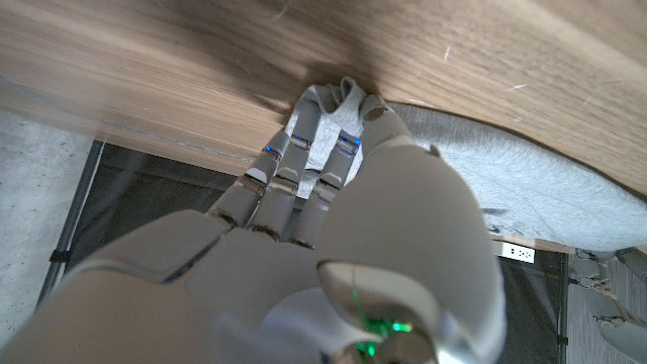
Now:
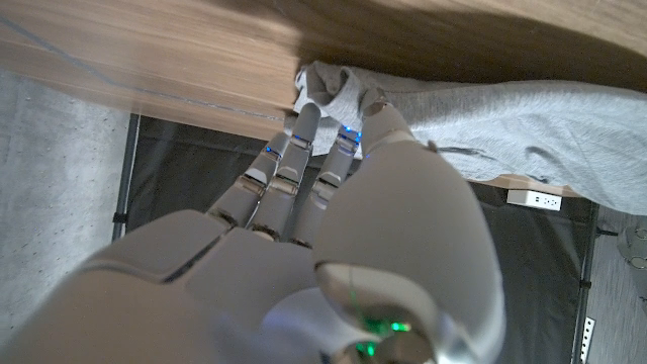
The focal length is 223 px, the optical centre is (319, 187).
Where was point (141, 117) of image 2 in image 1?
[105, 145]
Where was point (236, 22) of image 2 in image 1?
[195, 74]
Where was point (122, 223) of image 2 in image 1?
[62, 263]
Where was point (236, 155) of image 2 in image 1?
[208, 191]
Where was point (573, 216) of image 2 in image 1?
[546, 269]
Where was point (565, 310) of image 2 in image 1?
out of view
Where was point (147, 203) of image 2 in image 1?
[97, 240]
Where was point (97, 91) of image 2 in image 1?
[52, 116]
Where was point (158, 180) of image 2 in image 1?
[115, 214]
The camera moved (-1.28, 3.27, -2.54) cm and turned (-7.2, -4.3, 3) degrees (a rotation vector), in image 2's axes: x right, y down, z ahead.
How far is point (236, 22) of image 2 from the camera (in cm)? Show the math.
Same point in image 1: (195, 74)
Lens distortion: small, but non-square pixels can throw off triangulation
Depth ≈ 17.7 cm
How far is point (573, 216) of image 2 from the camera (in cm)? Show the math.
Same point in image 1: (546, 269)
Lens distortion: small, but non-square pixels can throw off triangulation
Depth ≈ 81.6 cm
